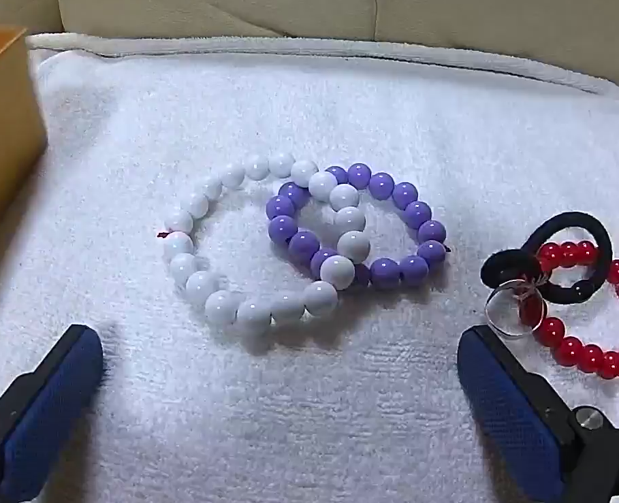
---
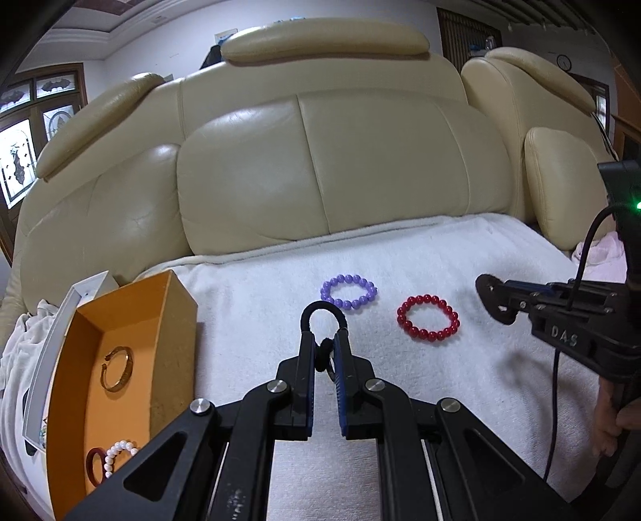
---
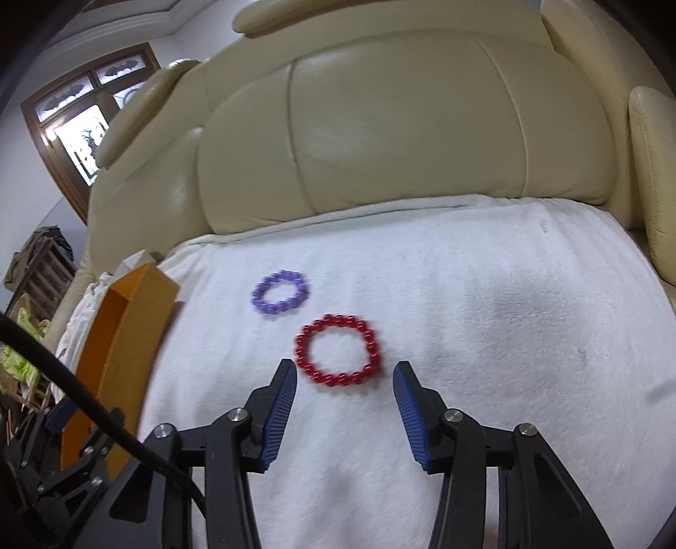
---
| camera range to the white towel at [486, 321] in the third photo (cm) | 16 |
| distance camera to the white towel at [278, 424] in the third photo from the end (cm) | 10 |
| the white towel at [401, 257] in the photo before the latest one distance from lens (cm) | 31 |
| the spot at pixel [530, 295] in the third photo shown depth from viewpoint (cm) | 16 |
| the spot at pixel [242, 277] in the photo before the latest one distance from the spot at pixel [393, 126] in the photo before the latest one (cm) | 33 |
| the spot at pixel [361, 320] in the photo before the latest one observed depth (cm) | 24 |
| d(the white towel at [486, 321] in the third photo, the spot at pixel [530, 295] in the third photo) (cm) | 5 |
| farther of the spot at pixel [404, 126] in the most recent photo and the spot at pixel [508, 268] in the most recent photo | spot at pixel [404, 126] in the most recent photo |
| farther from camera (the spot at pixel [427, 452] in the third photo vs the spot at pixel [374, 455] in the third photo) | spot at pixel [374, 455] in the third photo |
